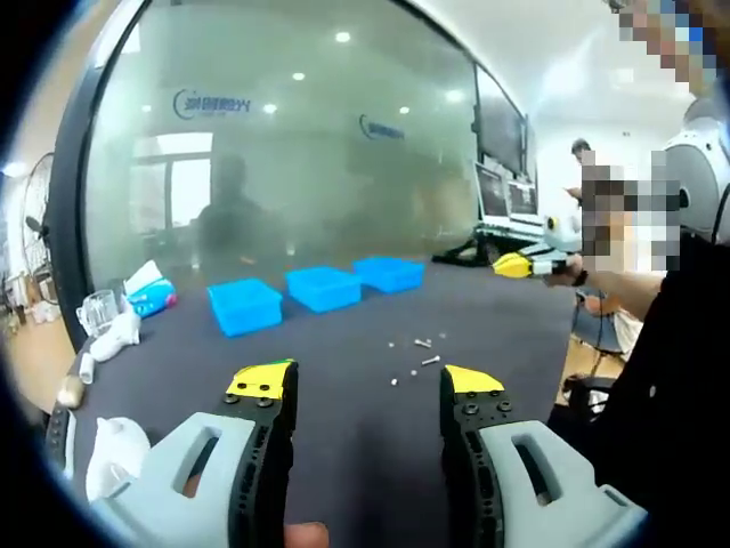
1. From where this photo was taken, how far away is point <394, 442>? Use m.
I'd say 0.170m.
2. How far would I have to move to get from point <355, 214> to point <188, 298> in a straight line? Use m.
That's roughly 0.604m.
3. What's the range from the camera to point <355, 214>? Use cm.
Roughly 83.8cm.
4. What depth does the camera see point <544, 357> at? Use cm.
Approximately 26.4cm.
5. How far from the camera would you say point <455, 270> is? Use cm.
It's roughly 78.5cm from the lens.
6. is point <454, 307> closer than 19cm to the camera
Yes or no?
No
